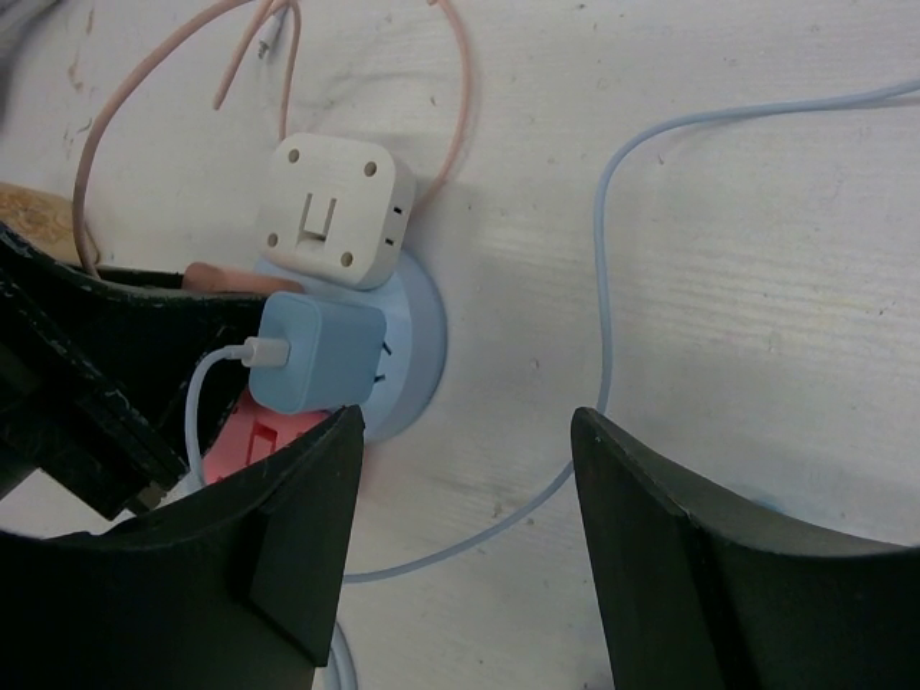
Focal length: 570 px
Q: In a top-to-bottom list of what's in the photo, would the white adapter be placed ahead of the plug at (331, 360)?
A: yes
Q: Treated as a south-up map, would the plug lie to the south of the white adapter?
A: no
